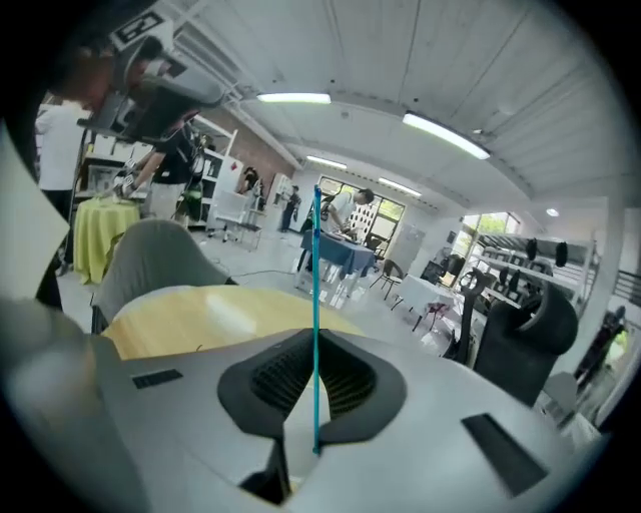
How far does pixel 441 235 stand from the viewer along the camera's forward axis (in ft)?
14.668

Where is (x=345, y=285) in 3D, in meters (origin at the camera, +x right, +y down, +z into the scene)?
(0.472, 0.568, 2.773)

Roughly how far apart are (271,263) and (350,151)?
131.34 inches

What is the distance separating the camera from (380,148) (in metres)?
2.790

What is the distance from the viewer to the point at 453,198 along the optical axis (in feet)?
9.744

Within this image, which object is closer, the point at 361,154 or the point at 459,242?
the point at 361,154

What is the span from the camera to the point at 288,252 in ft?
10.892

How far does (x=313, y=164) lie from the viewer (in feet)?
16.258

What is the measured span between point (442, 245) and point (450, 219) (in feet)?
3.177

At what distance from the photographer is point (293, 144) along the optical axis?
3724mm

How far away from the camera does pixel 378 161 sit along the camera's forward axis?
329.1 centimetres

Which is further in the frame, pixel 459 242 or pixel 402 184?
pixel 459 242

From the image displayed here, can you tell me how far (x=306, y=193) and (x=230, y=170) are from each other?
10.820ft

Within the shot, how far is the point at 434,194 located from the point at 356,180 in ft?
8.397

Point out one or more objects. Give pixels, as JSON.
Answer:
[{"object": "stick", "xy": [316, 302]}]

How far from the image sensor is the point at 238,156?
3.038 metres

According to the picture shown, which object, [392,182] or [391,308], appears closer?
[391,308]

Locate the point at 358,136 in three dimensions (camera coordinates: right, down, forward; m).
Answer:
(0.813, -2.505, 2.690)
